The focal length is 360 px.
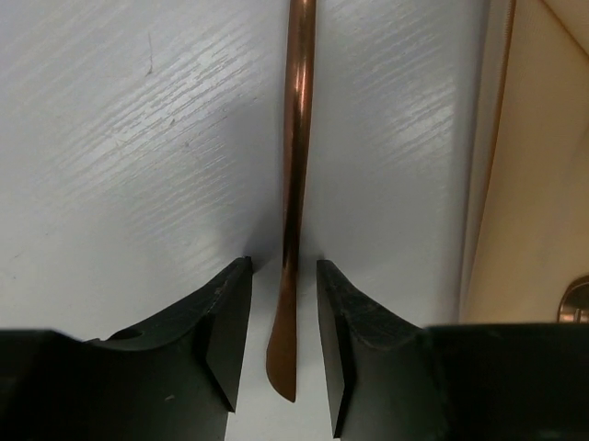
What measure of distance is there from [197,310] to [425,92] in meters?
0.10

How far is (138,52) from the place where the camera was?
0.11 meters

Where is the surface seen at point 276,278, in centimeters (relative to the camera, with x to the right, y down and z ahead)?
(-0.9, 2.3, 15.6)

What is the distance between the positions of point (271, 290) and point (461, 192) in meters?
0.09

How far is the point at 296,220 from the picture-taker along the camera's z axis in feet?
0.47

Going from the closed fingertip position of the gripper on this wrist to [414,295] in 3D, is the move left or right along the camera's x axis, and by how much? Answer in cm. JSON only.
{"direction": "right", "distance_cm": 5.9}

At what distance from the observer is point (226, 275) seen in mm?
120

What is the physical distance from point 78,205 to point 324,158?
3.78 inches

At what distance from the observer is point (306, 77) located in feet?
0.38

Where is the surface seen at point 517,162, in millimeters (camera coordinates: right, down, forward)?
(79, -23, 127)

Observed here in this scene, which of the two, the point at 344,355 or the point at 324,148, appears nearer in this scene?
the point at 344,355

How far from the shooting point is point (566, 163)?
127 mm

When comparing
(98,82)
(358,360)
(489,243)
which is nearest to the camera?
(358,360)

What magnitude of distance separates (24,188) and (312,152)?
0.11 meters

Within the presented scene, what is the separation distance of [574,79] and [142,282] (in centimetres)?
17.7

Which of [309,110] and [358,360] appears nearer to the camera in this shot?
[358,360]

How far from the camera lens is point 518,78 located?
0.11 meters

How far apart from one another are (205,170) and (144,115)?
1.09 inches

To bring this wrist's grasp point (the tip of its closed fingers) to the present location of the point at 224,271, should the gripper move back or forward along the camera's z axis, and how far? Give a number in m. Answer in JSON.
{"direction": "back", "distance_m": 0.024}

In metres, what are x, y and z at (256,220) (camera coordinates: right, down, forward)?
(-0.016, -0.002, 0.143)

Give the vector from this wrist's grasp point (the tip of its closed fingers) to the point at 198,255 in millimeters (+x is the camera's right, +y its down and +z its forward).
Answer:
(-35, -4, 0)

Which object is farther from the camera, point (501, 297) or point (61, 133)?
point (501, 297)

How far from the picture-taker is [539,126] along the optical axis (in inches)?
4.78

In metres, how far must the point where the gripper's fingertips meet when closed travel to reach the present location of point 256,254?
0.01

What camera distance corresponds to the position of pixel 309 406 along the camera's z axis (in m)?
0.20

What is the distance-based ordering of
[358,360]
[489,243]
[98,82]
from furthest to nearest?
[489,243]
[98,82]
[358,360]

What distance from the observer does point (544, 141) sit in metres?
0.12
